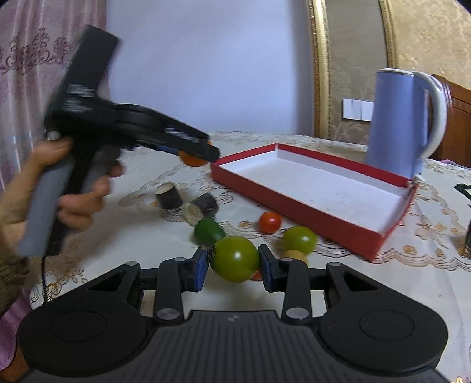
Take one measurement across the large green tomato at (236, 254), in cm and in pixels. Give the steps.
Real size ≈ 2.8 cm
Edge pixels: (231, 282), (240, 236)
Size in the image = √((240 - 231)² + (282 - 236)²) = 47 px
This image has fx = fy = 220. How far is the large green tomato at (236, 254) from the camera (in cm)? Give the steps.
Distance = focal length × real size / size in the image = 220 × 2.8 / 47 = 13.1 cm
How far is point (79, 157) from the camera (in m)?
0.135
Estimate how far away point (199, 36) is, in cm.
92.3
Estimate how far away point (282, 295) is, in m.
0.173
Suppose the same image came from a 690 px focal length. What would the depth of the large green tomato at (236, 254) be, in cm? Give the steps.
Distance = focal length × real size / size in the image = 690 × 2.8 / 47 = 41.1 cm
